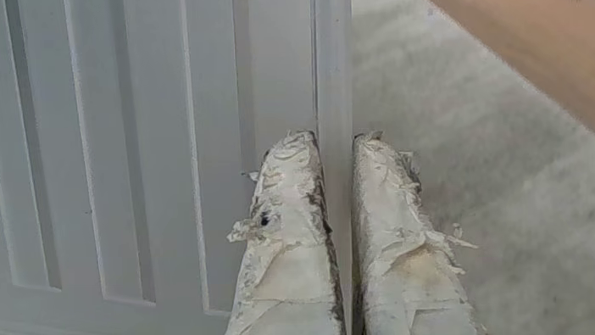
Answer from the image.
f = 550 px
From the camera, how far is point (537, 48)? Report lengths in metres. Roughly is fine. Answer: 1.05
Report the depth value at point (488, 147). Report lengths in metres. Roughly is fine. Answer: 0.90
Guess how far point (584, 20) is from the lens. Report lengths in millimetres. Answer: 1100
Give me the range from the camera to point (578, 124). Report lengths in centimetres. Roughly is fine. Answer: 93
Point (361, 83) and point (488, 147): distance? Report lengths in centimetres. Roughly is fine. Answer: 26
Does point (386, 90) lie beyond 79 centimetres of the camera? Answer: yes
